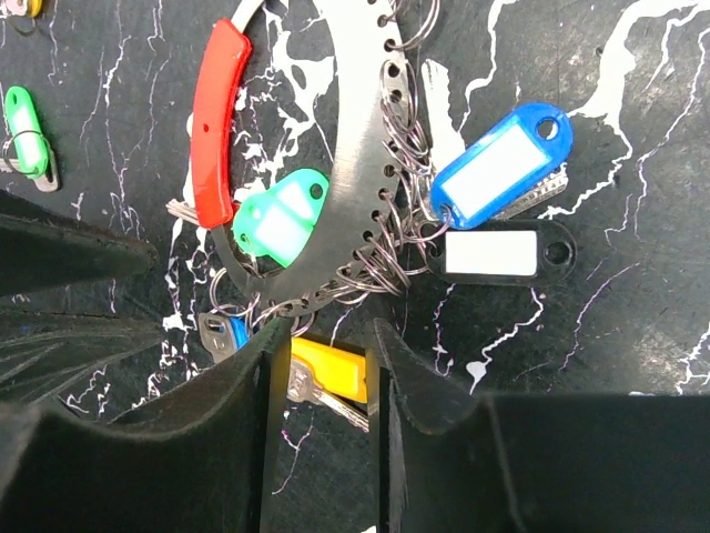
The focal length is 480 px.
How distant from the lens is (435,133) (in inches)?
6.40

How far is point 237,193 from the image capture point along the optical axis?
20.3 centimetres

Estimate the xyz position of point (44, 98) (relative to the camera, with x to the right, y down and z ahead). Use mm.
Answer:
(-157, -85, 241)

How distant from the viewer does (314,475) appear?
222 mm

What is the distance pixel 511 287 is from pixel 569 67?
0.070 m

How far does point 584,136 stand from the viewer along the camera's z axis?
144mm

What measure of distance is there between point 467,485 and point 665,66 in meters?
0.136

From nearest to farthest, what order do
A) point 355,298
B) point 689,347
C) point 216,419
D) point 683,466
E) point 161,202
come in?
point 683,466 → point 216,419 → point 689,347 → point 355,298 → point 161,202

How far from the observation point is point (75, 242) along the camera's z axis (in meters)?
0.174

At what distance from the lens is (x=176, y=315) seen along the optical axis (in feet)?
0.775

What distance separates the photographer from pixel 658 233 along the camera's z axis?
0.142 m

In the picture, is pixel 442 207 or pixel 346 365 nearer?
pixel 442 207

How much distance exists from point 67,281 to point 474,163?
16.2cm

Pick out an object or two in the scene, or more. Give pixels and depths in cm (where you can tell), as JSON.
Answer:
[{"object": "yellow-tagged key", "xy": [328, 372], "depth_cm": 19.9}, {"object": "loose green key", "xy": [27, 132], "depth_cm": 24.4}, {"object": "large blue tag", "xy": [500, 161], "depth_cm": 15.1}, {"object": "perforated metal band", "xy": [362, 179]}, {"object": "white tag", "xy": [494, 253], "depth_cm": 15.9}]

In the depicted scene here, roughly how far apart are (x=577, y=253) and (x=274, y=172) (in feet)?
0.379

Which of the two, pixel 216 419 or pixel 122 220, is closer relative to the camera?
pixel 216 419

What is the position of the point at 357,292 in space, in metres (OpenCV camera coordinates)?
(0.001, 0.010, 0.187)

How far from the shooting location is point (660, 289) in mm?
145
